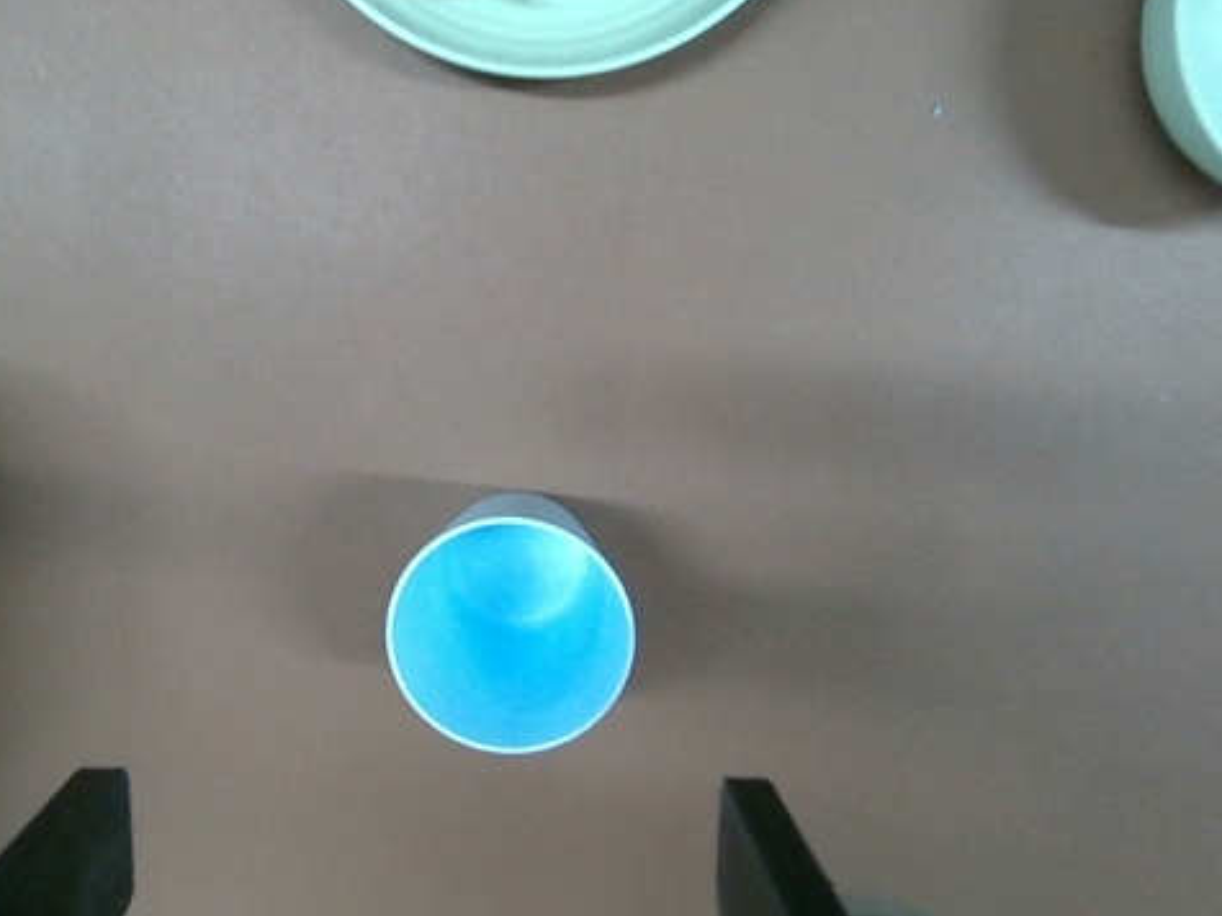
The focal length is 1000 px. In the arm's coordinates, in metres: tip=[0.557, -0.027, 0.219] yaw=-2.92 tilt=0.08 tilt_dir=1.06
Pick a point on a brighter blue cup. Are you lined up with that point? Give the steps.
Brighter blue cup: pixel (513, 621)
Spot straight below the gripper: (492, 529)
Gap right in the picture ≈ 0.007 m
Gap up in the picture ≈ -0.037 m
Picture right, in the arm's axes = (cos(yaw), sin(yaw)) = (cos(-2.92), sin(-2.92)) = (-0.976, -0.220)
Picture up, in the arm's axes = (-sin(yaw), cos(yaw)) = (0.220, -0.976)
Move = gap right × picture right + gap up × picture up = 0.007 × (-0.976, -0.220) + (-0.037) × (0.220, -0.976) = (-0.015, 0.035) m
Goal = tip + move = (0.557, -0.027) + (-0.015, 0.035) = (0.542, 0.008) m
Length of the move = √((-0.015)² + 0.035²) = 0.038 m
Lined up (within 0.02 m)? 0.038 ≥ 0.02, so no
